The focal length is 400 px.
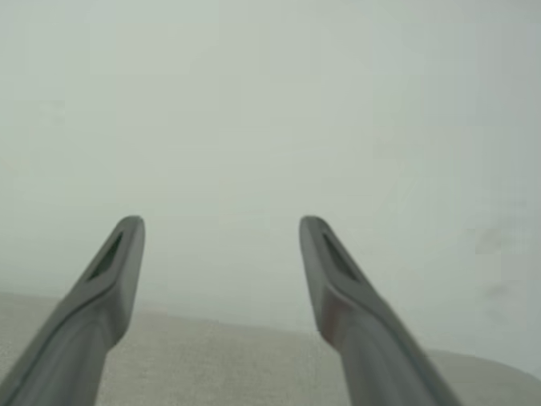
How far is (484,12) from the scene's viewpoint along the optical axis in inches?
22.99

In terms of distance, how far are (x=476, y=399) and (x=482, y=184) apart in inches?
12.89

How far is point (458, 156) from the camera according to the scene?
626 mm

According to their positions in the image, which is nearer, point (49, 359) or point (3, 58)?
point (49, 359)

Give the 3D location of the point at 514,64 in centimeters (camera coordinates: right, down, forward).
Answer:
(34.1, -19.5, 59.6)

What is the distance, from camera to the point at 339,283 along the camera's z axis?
87mm

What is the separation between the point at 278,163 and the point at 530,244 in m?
0.402

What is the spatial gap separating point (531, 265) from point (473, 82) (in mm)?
297

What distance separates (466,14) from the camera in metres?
0.586

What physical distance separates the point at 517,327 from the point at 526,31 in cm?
44.9

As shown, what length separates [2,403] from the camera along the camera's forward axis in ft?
0.180

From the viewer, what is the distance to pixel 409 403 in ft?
0.212

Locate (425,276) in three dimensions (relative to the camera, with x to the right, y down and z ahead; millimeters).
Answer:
(246, 117, 667)

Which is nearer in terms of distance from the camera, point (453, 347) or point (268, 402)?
point (268, 402)

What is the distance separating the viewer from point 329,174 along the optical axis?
641 millimetres

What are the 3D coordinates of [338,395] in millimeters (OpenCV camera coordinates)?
(66, 189, 395)

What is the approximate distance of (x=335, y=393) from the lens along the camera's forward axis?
0.396 m

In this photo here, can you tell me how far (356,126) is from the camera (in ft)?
2.046

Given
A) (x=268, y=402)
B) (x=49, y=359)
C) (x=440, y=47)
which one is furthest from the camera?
(x=440, y=47)

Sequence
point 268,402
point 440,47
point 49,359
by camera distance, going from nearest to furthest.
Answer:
point 49,359 < point 268,402 < point 440,47

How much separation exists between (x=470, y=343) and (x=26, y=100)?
860mm

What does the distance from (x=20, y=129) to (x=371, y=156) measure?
0.605m

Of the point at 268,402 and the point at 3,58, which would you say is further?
the point at 3,58
